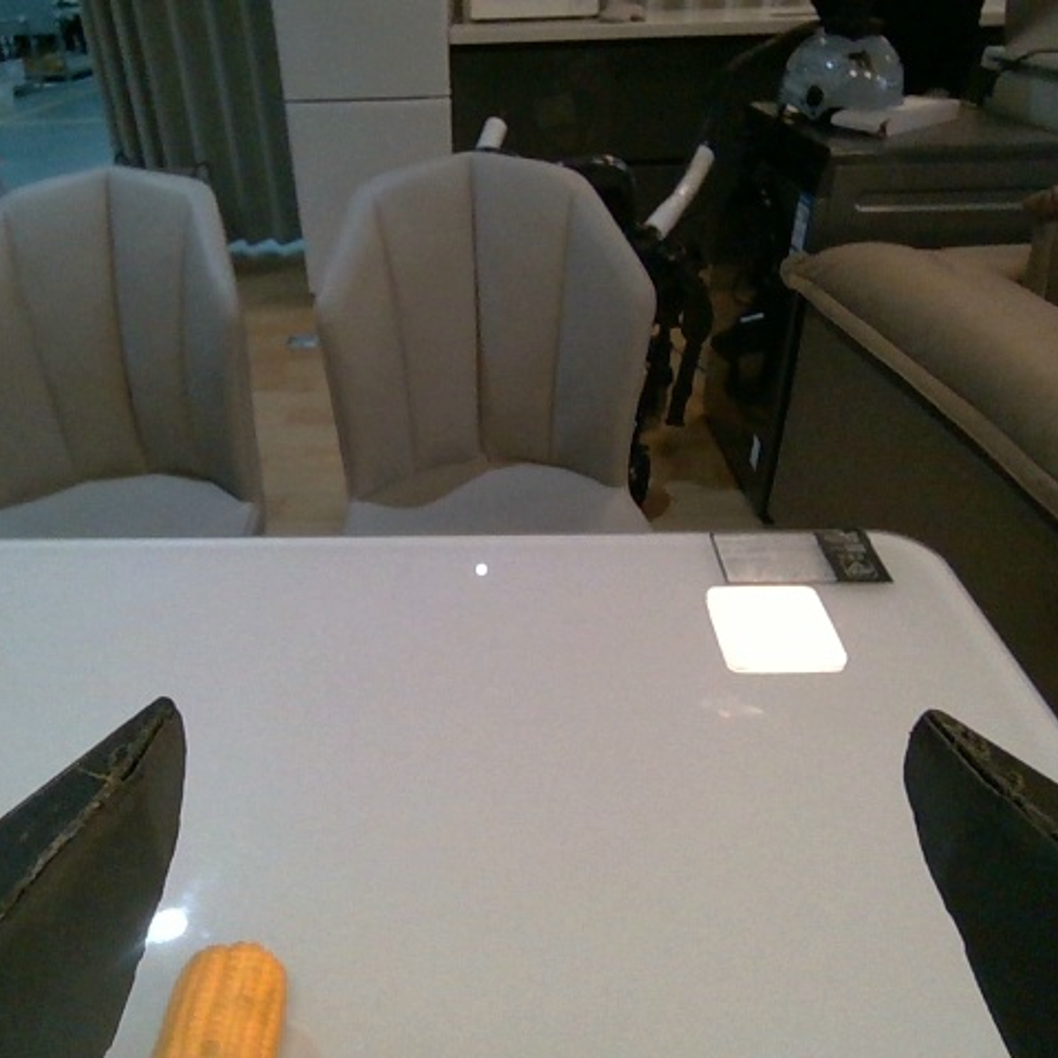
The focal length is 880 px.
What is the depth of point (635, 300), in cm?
104.4
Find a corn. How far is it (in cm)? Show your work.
Pixel: (230, 997)
Edges: (170, 999), (285, 999)
Span in the image = 285 - 170 = 115 px
True span ≈ 4.9 cm
Distance = focal length * true span / span in the image = 880 * 4.9 / 115 = 37.5 cm
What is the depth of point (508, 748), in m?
0.589
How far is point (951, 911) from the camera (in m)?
0.093
